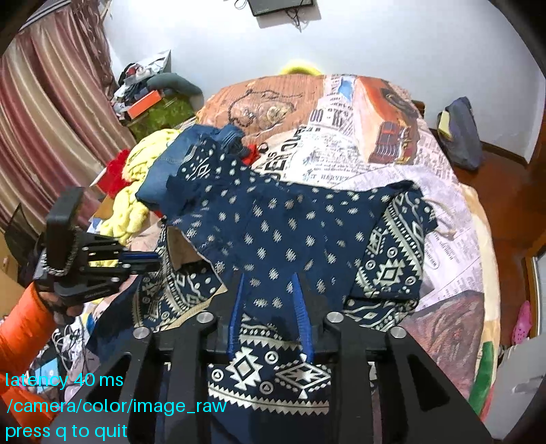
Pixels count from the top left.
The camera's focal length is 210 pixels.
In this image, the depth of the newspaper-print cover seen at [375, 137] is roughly 44 centimeters.
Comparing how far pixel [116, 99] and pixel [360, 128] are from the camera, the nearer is pixel [360, 128].
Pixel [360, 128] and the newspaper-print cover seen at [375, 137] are 5 centimeters apart.
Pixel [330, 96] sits 51 centimeters from the camera.
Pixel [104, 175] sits 95 centimeters from the camera.
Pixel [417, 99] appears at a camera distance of 96 centimeters.
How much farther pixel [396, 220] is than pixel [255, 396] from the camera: 9 centimeters.
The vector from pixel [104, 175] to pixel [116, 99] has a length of 109 centimeters.
